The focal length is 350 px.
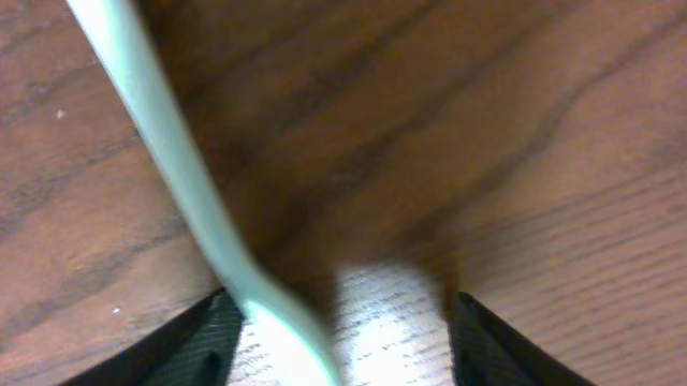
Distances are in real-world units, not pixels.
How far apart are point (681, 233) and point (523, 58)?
66 millimetres

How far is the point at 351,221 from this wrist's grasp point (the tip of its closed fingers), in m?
0.027

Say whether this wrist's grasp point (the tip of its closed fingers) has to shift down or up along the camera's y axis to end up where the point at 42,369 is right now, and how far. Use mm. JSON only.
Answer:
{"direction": "down", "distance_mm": 18}

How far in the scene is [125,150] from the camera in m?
0.086

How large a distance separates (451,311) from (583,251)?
0.040m

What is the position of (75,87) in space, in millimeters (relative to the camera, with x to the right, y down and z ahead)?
(-63, -25, 82)

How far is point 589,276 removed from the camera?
9.6 centimetres

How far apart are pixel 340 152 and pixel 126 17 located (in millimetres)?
57

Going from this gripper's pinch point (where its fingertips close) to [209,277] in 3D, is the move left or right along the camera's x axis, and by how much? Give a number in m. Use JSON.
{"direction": "left", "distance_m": 0.036}

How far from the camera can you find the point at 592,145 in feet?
0.285

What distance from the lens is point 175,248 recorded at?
93mm

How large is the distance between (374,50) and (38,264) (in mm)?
105

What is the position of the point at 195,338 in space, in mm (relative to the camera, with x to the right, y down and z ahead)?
(-30, 31, 73)

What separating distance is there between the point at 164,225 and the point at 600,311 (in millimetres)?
124

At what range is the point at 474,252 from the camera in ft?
0.308

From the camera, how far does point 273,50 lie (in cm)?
8.1

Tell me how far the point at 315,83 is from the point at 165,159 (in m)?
0.041

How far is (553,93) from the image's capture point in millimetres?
84

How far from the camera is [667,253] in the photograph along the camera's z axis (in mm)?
95

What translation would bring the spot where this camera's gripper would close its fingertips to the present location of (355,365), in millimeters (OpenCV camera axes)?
(5, 17, 8)

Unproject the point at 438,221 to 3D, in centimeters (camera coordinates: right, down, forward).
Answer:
(2.6, 0.8, 9.2)

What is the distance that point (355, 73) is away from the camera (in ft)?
0.269
